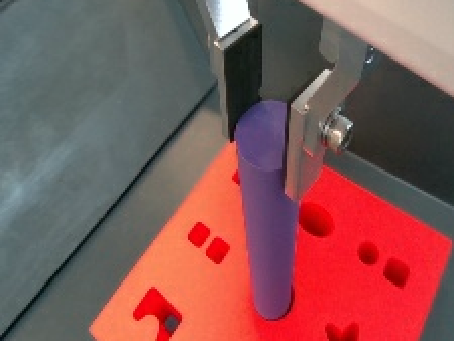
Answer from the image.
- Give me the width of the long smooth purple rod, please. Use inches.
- 1 inch
